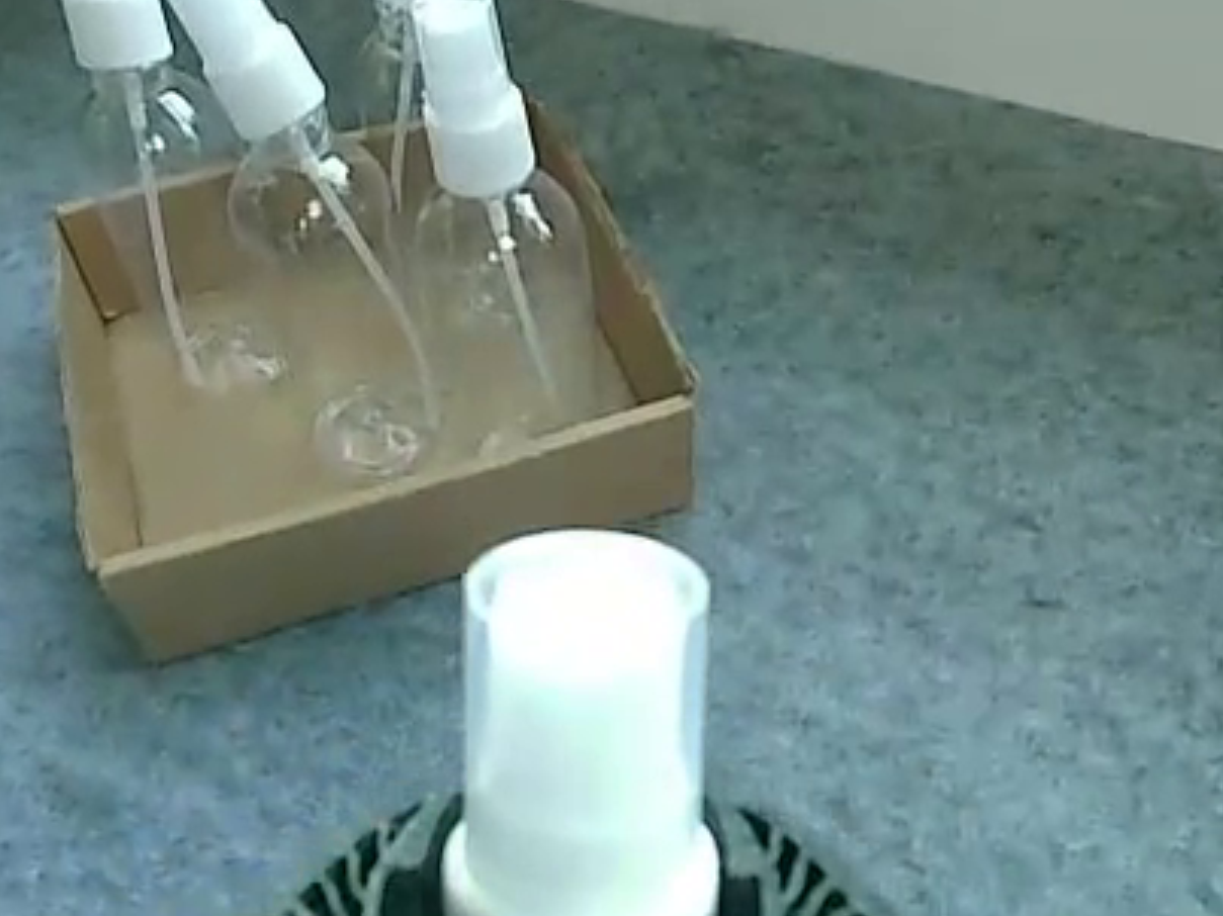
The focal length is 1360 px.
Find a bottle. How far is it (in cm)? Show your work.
Position in the image: (502, 271)
Opposite edges: (413, 228), (570, 197)
Size in pixels = sqrt((570 - 413)^2 + (228 - 197)^2) = 160 px
Real size ≈ 3.8 cm
Depth = focal length * real size / size in pixels = 1360 * 3.8 / 160 = 32.3 cm
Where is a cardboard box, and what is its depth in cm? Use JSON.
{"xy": [220, 535], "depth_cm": 33.1}
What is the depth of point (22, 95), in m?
0.53
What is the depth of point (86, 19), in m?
0.33
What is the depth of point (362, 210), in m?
0.34
